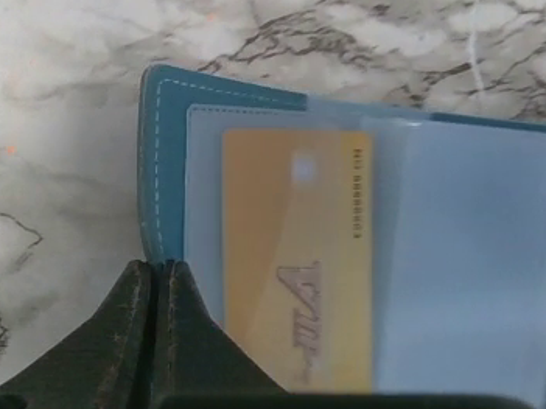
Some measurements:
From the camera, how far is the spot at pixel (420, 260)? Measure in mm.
193 mm
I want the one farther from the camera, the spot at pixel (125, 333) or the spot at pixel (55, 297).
The spot at pixel (55, 297)
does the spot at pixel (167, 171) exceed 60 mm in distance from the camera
Yep
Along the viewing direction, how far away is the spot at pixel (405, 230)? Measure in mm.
189 mm
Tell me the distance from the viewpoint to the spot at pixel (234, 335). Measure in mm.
162 mm
